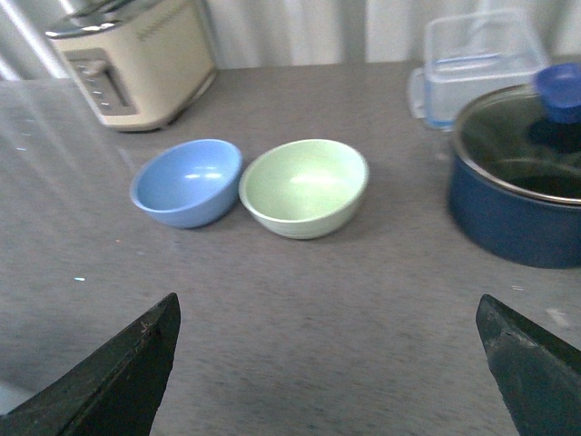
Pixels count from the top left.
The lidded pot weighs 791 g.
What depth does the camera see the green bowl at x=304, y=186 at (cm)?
42.3 cm
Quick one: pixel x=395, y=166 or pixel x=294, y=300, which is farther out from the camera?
Pixel x=395, y=166
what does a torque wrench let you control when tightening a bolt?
The tightening torque
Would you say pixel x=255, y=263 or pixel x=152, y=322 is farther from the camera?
Pixel x=255, y=263
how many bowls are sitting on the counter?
There are two bowls on the counter.
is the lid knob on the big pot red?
No, the knob on the pot's lid is blue.
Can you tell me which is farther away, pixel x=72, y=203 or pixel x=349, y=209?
Pixel x=72, y=203
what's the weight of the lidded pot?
The lidded pot weighs 791 g.
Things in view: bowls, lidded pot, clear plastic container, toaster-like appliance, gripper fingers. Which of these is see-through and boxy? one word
Container
